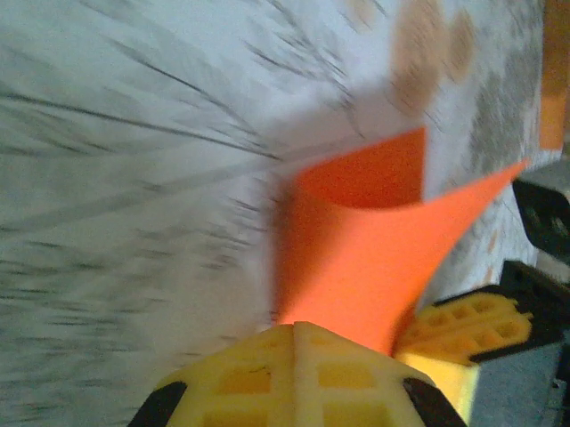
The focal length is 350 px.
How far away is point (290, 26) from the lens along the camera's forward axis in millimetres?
82

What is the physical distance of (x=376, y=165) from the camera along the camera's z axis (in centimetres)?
12.4

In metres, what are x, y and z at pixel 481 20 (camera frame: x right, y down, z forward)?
(0.095, -0.095, 0.168)

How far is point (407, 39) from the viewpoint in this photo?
12.2 cm

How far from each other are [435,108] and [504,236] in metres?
0.23

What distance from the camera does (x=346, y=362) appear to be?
0.233 ft

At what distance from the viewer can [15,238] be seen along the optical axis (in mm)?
52

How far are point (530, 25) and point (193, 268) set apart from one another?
280mm

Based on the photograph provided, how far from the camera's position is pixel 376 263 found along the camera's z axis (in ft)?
0.43

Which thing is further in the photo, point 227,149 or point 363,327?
point 363,327

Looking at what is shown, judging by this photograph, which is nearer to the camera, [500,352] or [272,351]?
[272,351]

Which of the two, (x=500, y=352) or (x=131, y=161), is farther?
(x=500, y=352)

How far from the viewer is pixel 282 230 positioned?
0.10m

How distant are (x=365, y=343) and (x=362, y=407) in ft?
0.31

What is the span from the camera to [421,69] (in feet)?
0.44

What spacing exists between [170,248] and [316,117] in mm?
52

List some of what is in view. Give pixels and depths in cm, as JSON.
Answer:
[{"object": "paper", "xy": [356, 240], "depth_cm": 11.8}]

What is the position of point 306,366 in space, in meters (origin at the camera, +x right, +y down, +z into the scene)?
(0.004, 0.030, 0.068)
